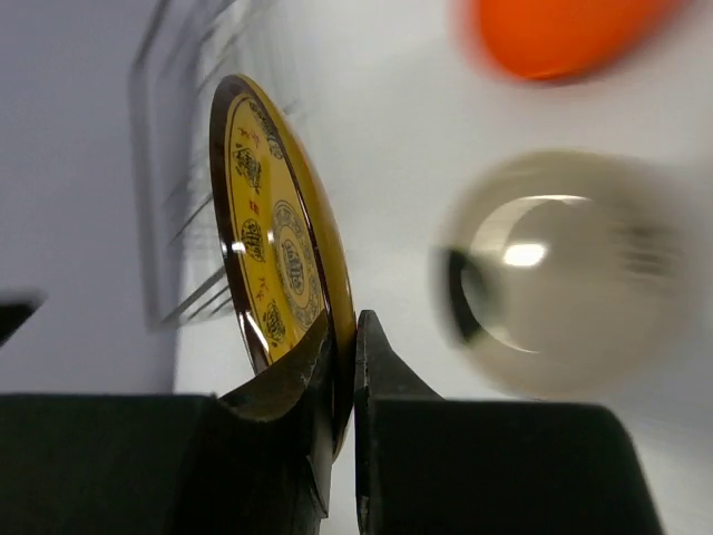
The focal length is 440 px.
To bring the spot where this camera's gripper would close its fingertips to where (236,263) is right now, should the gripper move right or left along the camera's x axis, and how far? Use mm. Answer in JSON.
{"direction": "left", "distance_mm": 61}

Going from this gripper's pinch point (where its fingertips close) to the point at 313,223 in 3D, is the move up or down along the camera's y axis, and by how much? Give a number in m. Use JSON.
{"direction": "up", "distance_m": 0.030}

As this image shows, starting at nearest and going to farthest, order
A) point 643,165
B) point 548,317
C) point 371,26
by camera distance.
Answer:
point 643,165
point 548,317
point 371,26

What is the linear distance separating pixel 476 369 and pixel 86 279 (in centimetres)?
66.2

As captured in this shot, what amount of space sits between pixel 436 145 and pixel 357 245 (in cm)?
12.0

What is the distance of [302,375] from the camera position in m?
0.089

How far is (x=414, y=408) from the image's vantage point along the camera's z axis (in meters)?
0.034

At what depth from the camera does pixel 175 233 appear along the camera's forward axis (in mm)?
774

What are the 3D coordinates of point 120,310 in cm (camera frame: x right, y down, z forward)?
(-41.7, 7.8, 73.7)

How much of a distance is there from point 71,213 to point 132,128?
0.564ft

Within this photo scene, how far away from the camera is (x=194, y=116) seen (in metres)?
0.739

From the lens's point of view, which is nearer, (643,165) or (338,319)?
(338,319)

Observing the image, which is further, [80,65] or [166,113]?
[166,113]

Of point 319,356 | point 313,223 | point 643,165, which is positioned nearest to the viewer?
point 319,356

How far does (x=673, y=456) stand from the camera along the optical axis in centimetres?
22.4

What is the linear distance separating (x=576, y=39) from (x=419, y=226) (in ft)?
0.546

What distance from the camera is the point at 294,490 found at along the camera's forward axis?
0.208 ft

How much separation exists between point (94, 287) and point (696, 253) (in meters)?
0.787

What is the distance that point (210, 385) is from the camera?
63.6 cm

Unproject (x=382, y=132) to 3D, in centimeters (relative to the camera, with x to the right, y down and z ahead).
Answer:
(1.5, -12.0, 39.7)

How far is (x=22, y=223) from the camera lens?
0.644 m

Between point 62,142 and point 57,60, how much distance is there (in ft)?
0.400

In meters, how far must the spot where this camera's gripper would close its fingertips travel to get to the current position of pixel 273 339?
0.079

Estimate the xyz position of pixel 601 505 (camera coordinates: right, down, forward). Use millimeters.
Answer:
(16, 16, 29)

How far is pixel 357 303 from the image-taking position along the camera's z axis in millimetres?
411

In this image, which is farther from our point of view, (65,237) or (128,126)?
(128,126)

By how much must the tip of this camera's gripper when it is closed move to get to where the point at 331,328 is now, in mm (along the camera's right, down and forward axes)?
(-4, -2, -30)
